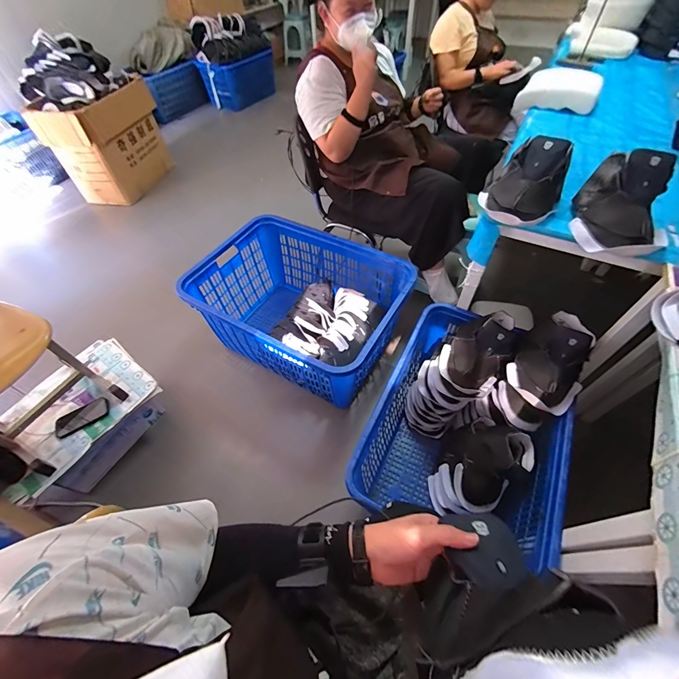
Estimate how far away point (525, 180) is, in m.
0.755
